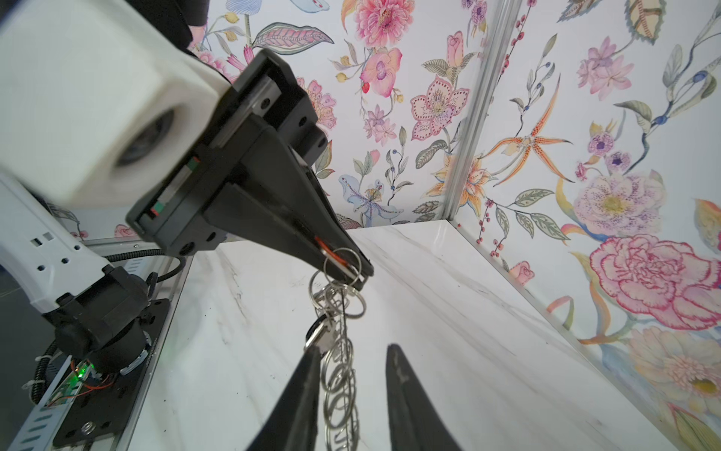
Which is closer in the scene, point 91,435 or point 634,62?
point 91,435

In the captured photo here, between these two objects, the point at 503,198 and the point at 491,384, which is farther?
the point at 503,198

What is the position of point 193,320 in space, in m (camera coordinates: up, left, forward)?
(-0.177, 0.278, 0.446)

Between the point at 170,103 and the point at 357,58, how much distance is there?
0.60 metres

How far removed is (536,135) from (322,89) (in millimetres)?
490

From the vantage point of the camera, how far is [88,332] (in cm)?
29.7

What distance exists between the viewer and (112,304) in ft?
1.05

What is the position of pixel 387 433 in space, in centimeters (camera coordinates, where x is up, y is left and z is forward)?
(-27.6, -4.9, 33.6)

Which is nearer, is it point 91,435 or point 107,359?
point 91,435

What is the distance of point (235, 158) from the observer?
111 mm

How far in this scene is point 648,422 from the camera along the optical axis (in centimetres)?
37.7

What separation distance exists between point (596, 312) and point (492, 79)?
533mm

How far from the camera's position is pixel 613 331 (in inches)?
17.77

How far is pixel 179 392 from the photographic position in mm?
355

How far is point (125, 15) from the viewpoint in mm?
46

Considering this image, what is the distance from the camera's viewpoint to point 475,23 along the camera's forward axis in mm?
592

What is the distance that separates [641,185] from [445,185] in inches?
16.96

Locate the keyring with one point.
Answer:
[343,390]

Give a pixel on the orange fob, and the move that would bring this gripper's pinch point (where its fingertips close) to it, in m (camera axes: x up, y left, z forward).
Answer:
(331, 254), offset (0.032, 0.008, 0.025)
